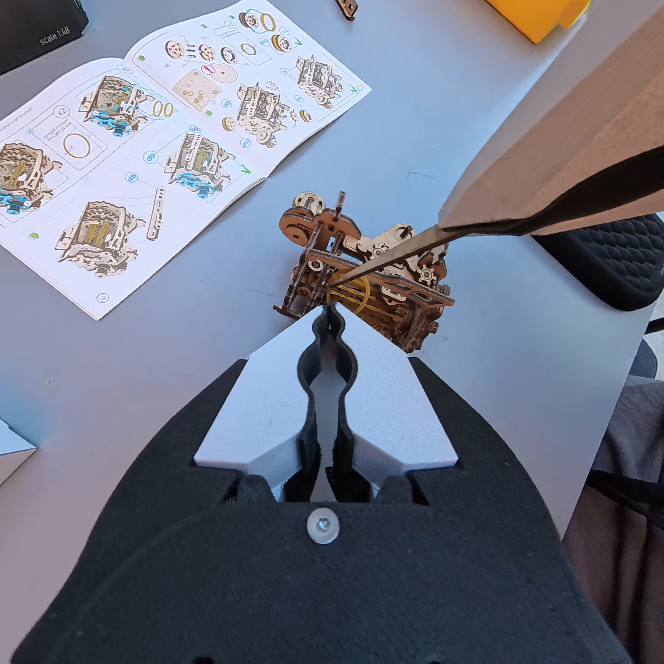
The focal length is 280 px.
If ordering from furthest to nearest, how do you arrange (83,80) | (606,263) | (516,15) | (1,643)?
(516,15)
(606,263)
(83,80)
(1,643)

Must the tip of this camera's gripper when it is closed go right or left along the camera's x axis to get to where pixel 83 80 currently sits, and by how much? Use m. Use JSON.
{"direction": "left", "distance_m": 0.174}

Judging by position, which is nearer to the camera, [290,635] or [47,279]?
[290,635]

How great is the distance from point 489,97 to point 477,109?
0.095ft

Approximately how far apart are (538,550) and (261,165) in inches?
10.08

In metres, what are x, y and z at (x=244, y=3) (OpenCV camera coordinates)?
(-0.081, -0.304, 0.258)

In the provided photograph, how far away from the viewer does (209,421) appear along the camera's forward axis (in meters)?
0.07

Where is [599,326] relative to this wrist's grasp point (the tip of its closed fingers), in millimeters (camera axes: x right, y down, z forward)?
(248, 10, 106)

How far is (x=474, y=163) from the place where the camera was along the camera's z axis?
7.0cm

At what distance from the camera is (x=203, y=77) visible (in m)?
0.22

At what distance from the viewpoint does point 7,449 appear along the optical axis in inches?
5.19

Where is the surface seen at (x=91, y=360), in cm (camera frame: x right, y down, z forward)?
(-14.1, 1.6, 16.3)

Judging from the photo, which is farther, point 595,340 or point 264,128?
point 595,340

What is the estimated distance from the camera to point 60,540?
14.1 centimetres

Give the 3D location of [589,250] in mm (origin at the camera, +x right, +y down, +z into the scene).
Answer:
(232, -73, 251)

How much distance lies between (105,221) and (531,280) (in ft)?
1.11

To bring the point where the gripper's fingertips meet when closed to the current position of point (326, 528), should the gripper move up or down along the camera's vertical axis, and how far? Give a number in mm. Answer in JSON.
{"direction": "down", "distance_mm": 52}

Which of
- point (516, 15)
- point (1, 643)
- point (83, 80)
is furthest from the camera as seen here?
point (516, 15)

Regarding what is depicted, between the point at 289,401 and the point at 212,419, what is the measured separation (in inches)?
0.83

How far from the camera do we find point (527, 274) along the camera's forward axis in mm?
255

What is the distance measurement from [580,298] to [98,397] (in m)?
0.39

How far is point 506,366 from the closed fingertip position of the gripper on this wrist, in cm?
16.5

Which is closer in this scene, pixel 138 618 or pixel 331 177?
pixel 138 618

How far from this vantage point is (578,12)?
306 millimetres

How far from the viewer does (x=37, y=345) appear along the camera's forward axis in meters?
0.16

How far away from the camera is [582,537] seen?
0.21 metres

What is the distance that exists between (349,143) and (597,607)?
404mm
